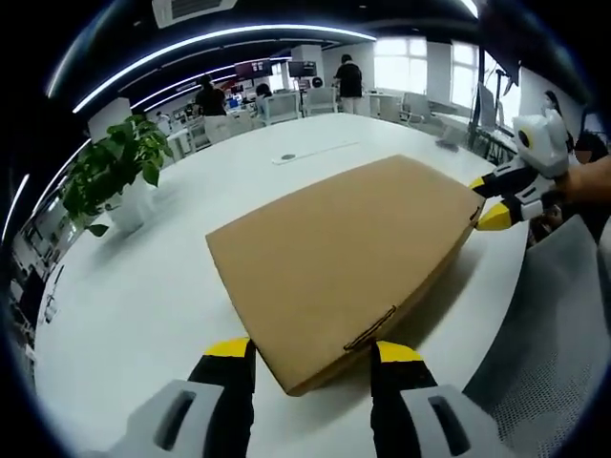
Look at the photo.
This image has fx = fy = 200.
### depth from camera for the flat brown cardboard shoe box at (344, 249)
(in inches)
5.3 in

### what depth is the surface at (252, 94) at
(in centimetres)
225.6 cm

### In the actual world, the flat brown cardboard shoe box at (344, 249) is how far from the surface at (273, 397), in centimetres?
15.3 cm

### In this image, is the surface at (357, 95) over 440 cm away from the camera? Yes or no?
No

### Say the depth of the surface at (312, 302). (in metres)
0.112 m

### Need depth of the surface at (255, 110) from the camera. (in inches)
88.4 in

